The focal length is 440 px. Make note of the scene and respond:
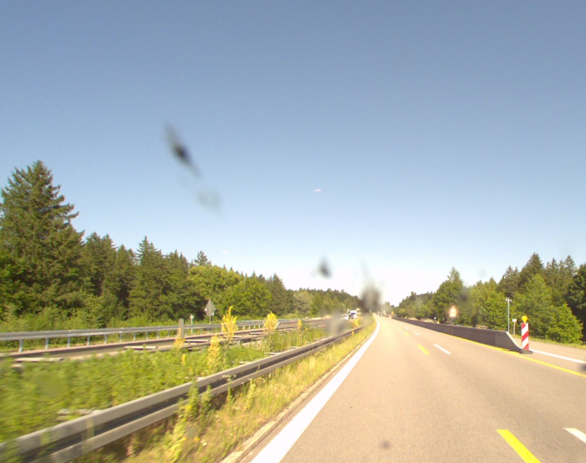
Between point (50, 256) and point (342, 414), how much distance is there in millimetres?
46186

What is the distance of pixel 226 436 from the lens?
5.06m

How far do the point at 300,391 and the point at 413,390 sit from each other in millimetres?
2305

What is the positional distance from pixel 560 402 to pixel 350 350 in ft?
37.8

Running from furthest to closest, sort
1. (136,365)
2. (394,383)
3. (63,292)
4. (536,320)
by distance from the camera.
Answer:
1. (63,292)
2. (536,320)
3. (394,383)
4. (136,365)

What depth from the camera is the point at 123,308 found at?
5212 cm

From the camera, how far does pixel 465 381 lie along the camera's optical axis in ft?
29.5

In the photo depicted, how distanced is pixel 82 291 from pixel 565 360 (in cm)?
4682

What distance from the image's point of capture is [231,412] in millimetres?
5837

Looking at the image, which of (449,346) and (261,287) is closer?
(449,346)

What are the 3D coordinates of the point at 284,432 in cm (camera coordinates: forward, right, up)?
(565, -12, -263)

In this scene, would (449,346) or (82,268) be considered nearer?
(449,346)

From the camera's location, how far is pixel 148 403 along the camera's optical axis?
441 centimetres

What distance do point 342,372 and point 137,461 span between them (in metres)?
8.33

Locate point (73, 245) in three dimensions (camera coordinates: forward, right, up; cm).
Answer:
(4797, -2018, -187)

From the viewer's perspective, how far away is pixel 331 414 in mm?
6506

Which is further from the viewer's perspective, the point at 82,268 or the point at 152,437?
the point at 82,268

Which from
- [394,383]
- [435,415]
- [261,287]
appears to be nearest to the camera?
[435,415]

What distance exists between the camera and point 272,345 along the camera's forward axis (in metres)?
11.5

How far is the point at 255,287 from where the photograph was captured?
70.3 meters

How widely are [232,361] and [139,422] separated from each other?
9.66 ft

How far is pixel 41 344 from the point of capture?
24.5 m

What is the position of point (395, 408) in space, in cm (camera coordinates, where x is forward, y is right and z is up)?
(660, 164, -281)
